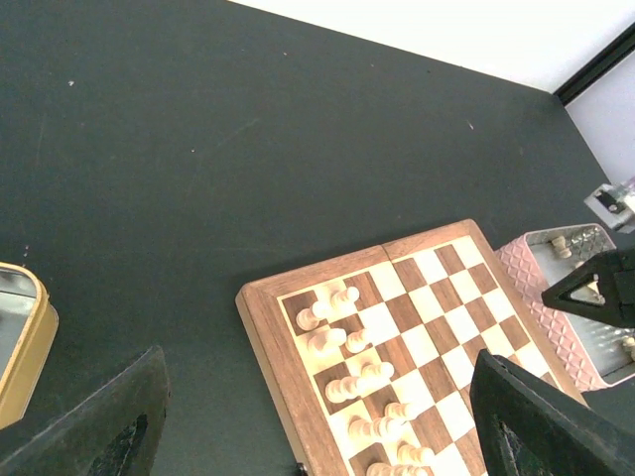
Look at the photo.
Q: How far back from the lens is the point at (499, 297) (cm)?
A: Around 40.1 cm.
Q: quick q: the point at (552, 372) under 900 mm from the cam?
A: yes
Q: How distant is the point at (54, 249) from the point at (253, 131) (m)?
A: They're about 0.217 m apart.
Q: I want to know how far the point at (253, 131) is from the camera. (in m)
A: Depth: 0.410 m.
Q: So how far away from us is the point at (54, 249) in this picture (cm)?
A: 27.9 cm or so.
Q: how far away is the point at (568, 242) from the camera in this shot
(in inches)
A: It's 20.8 in away.
